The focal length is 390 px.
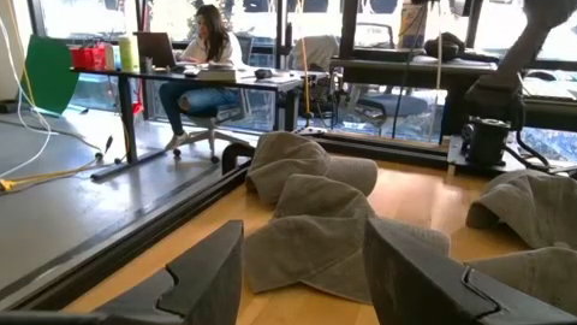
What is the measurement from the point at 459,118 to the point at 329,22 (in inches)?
101.12

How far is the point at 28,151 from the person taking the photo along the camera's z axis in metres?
3.548

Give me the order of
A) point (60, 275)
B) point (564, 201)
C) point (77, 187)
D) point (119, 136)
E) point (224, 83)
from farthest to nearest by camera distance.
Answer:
point (119, 136) > point (77, 187) > point (224, 83) > point (564, 201) > point (60, 275)

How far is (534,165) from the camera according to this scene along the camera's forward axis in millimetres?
681

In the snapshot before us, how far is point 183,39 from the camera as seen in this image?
12.849 feet

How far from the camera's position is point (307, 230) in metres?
0.391

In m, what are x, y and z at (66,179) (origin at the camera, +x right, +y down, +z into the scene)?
(-1.766, 0.139, 2.996)

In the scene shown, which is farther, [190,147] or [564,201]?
[190,147]

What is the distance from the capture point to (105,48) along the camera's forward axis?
2.744 meters

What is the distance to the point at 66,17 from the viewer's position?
14.792ft

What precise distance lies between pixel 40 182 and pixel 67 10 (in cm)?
259.2

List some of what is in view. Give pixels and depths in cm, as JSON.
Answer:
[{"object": "grey hats", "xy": [328, 232], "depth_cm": 39.4}, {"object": "desk", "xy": [256, 84], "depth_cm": 231.1}]

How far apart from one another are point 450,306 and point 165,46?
3008 millimetres

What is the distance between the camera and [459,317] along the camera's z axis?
0.207 feet

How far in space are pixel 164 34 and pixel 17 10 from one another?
312.0 cm

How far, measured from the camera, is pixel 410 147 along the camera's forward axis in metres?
0.796

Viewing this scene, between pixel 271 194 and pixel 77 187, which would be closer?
pixel 271 194

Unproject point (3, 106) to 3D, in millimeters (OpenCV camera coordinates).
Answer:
(-3575, -700, 4678)
